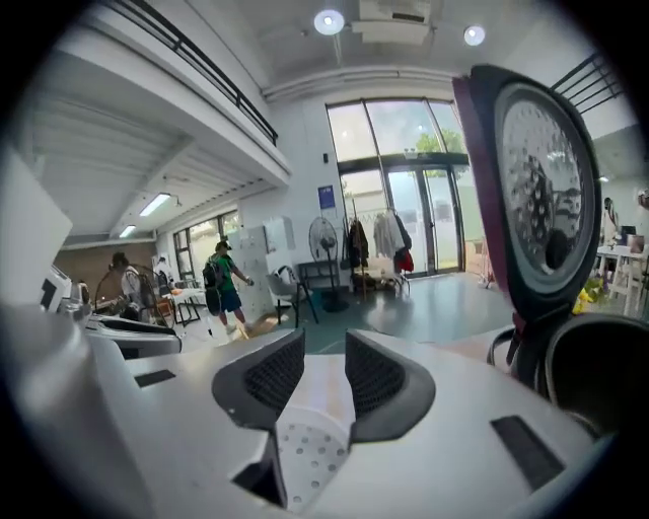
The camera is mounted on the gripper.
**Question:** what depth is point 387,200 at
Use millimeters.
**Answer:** That's 2909 mm.

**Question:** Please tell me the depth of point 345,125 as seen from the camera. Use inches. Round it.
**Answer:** 111 in from the camera.

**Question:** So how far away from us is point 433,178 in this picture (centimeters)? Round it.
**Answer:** It's 269 cm away.

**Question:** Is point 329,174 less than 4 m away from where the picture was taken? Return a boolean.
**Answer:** true

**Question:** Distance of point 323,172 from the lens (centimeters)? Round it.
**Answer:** Estimated at 285 cm.

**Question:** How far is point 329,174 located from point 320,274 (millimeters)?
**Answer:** I'd say 1972 mm.

